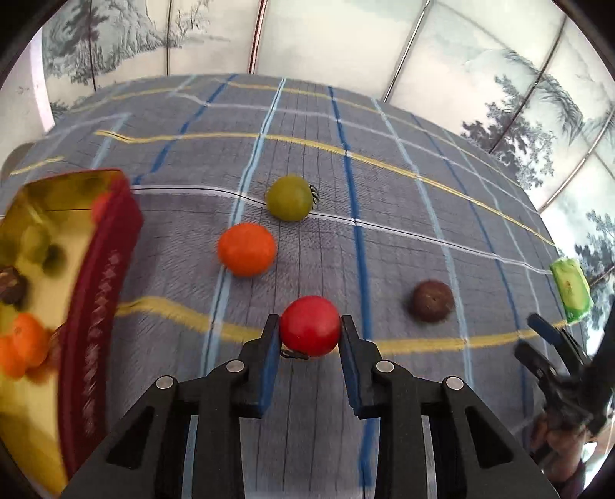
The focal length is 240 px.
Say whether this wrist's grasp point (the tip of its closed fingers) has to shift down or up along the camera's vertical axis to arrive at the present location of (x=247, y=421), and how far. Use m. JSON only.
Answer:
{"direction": "down", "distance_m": 0.059}

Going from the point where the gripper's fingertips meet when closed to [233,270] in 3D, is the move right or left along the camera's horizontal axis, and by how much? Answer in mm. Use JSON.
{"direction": "left", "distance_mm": 47}

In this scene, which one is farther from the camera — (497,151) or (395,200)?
(497,151)

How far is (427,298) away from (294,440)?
13.4 centimetres

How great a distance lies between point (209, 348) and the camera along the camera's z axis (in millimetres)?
123

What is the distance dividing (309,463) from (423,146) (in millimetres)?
462

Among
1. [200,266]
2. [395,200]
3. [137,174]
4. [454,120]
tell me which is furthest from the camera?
[454,120]

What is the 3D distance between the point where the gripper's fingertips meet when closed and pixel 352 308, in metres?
0.045

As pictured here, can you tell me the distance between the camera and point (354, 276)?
177 mm

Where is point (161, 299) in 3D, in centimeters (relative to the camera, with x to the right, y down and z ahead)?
(-8.6, 2.3, 11.8)

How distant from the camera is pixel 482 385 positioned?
14.8cm

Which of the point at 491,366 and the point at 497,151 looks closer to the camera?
the point at 491,366

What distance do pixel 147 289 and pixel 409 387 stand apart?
14.4 centimetres

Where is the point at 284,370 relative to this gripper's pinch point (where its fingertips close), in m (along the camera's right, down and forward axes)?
(-0.014, 0.032, 0.001)

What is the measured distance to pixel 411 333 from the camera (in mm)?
162

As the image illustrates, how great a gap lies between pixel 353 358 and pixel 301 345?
27 mm

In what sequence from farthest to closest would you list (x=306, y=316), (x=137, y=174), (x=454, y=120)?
1. (x=454, y=120)
2. (x=137, y=174)
3. (x=306, y=316)

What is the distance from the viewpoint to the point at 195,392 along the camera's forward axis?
0.063 meters

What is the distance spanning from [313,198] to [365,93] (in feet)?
2.564

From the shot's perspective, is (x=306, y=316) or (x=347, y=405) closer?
(x=306, y=316)

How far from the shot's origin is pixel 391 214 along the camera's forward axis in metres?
0.227

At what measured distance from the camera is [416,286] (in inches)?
7.33

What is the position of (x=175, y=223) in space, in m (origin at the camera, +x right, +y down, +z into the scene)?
(-0.104, -0.028, 0.162)

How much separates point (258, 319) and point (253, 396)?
0.083 m

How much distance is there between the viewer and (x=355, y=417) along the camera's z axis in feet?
0.401

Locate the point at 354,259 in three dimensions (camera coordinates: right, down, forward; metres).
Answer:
(0.037, -0.001, 0.186)

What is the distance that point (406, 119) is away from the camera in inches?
16.62
